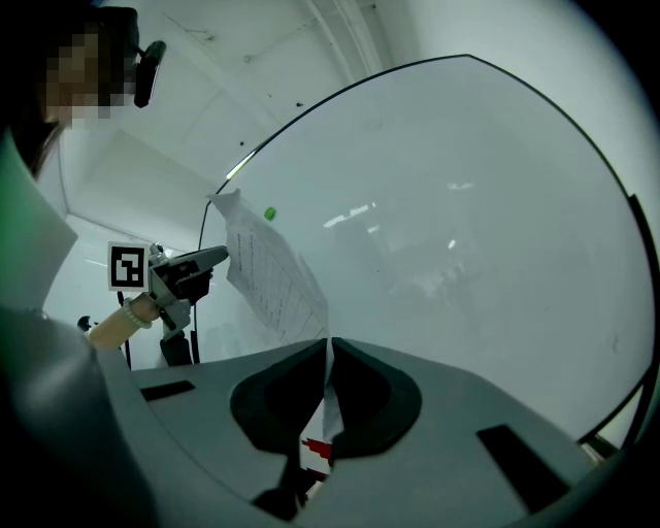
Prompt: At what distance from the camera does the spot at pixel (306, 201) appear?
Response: About 26.6 cm.

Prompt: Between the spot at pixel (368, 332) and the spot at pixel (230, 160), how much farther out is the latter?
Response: About 190.7 cm.

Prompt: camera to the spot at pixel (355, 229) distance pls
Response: About 20.8 cm.

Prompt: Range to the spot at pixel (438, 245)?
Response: About 15.4 cm.

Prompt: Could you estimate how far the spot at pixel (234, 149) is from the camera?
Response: About 191.9 cm.

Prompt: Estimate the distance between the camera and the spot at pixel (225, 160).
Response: About 204.1 cm.

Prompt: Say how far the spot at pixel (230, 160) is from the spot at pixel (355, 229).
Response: About 307.0 cm.

